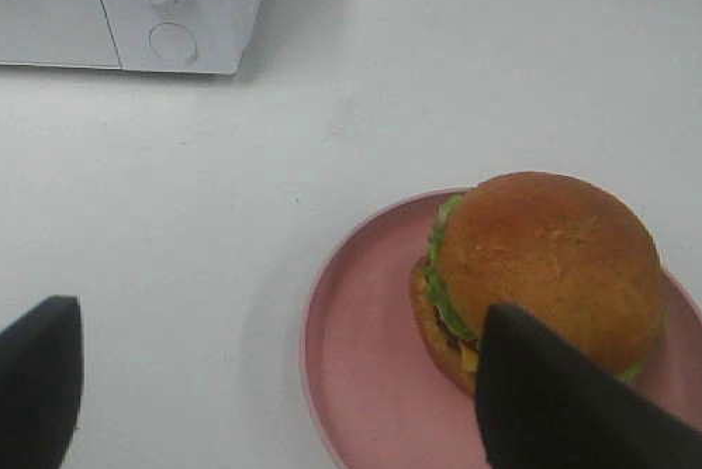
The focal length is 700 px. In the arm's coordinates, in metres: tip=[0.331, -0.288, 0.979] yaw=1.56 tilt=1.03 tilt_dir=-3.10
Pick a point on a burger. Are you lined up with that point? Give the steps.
Burger: pixel (547, 257)
Spot straight below the gripper: below the picture
Offset right in the picture: about 0.103 m
Offset up in the picture: about 0.105 m
Picture right, in the arm's axes = (cos(yaw), sin(yaw)) = (cos(1.56), sin(1.56)) = (0.011, 1.000)
Picture up, in the arm's axes = (-sin(yaw), cos(yaw)) = (-1.000, 0.011)
Move = offset right * picture right + offset up * picture up = 0.103 * (0.011, 1.000) + 0.105 * (-1.000, 0.011) = (-0.104, 0.104) m
Goal = tip + move = (0.331, -0.288) + (-0.104, 0.104) = (0.227, -0.184) m
Length of the move = sqrt((-0.104)^2 + 0.104^2) = 0.147 m
Lined up (within 0.02 m)? 0.147 >= 0.02, so no
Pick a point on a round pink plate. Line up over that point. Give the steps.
Round pink plate: pixel (365, 383)
Spot straight below the gripper: below the picture
Offset right in the picture: about 0.027 m
Offset up in the picture: about 0.088 m
Picture right, in the arm's axes = (cos(yaw), sin(yaw)) = (cos(1.56), sin(1.56)) = (0.011, 1.000)
Picture up, in the arm's axes = (-sin(yaw), cos(yaw)) = (-1.000, 0.011)
Move = offset right * picture right + offset up * picture up = 0.027 * (0.011, 1.000) + 0.088 * (-1.000, 0.011) = (-0.088, 0.028) m
Goal = tip + move = (0.331, -0.288) + (-0.088, 0.028) = (0.243, -0.260) m
Length of the move = sqrt((-0.088)^2 + 0.028^2) = 0.092 m
Already lined up (within 0.02 m)? 0.092 >= 0.02, so no
